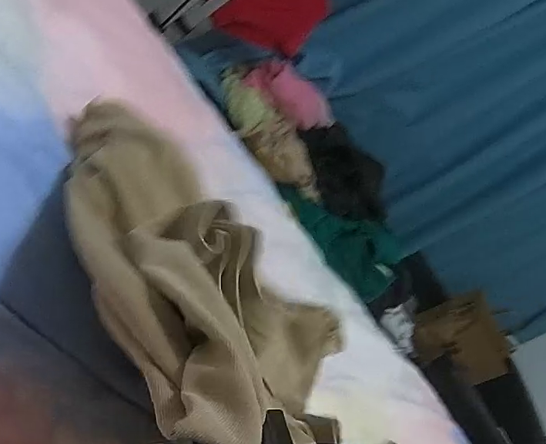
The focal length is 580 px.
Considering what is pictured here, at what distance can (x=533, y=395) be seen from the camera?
6.449 ft

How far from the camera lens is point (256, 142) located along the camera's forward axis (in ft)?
4.548

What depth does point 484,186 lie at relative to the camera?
190.4cm

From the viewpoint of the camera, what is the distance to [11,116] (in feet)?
1.223

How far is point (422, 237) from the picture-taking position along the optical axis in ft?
6.412

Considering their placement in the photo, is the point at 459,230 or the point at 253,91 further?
the point at 459,230

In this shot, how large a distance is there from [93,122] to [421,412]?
0.669 metres

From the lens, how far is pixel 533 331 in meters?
2.168

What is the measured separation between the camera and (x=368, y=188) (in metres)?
1.606

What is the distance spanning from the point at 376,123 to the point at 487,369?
0.920m

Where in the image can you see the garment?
(192, 288)

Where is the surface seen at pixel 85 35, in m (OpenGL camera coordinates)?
(-0.183, 0.189, -0.528)

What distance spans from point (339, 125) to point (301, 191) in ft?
1.023

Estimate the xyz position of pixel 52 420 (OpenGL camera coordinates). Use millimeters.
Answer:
(-115, -102, -269)

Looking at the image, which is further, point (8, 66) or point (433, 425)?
point (433, 425)

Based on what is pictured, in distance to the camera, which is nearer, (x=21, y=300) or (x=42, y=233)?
(x=21, y=300)

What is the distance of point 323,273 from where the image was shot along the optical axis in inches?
31.36

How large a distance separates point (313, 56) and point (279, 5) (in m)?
0.326
